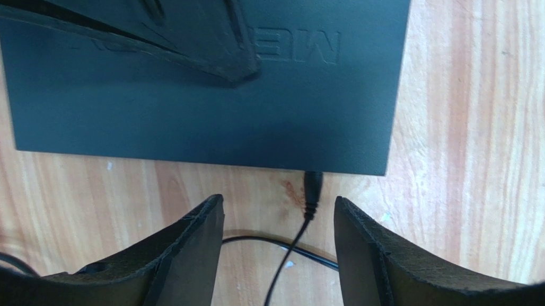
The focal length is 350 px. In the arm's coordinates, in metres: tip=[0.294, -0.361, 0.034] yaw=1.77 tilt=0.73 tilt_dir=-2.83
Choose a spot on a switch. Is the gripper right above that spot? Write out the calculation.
Switch: pixel (199, 89)
Where the gripper would land: (283, 196)
Error right in the picture ≈ -0.031 m
Error up in the picture ≈ 0.049 m
Picture right, in the arm's axes = (cos(yaw), sin(yaw)) = (cos(1.77), sin(1.77)) = (-0.198, 0.980)
Picture up, in the arm's axes = (-sin(yaw), cos(yaw)) = (-0.980, -0.198)
Move = error right × picture right + error up × picture up = -0.031 × (-0.198, 0.980) + 0.049 × (-0.980, -0.198) = (-0.042, -0.040) m
New position = tip + move = (0.294, -0.361) + (-0.042, -0.040) = (0.252, -0.401) m
Length of the move = √((-0.042)² + (-0.040)²) = 0.058 m
Lined up (within 0.02 m)? 0.058 ≥ 0.02, so no
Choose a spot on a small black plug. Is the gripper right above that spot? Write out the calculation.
Small black plug: pixel (312, 189)
Where the gripper would land: (283, 196)
Error right in the picture ≈ 0.014 m
Error up in the picture ≈ 0.004 m
Picture right, in the arm's axes = (cos(yaw), sin(yaw)) = (cos(1.77), sin(1.77)) = (-0.198, 0.980)
Picture up, in the arm's axes = (-sin(yaw), cos(yaw)) = (-0.980, -0.198)
Move = error right × picture right + error up × picture up = 0.014 × (-0.198, 0.980) + 0.004 × (-0.980, -0.198) = (-0.007, 0.013) m
New position = tip + move = (0.294, -0.361) + (-0.007, 0.013) = (0.287, -0.348) m
Length of the move = √((-0.007)² + 0.013²) = 0.015 m
Lined up (within 0.02 m)? 0.015 < 0.02, so yes
